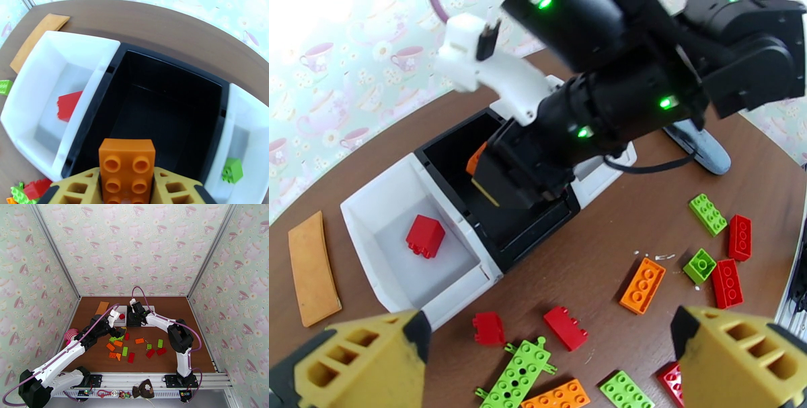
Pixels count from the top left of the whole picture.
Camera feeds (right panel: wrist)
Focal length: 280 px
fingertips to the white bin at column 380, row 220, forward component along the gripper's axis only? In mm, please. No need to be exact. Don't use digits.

two hundred twenty-two millimetres

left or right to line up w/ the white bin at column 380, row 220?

left

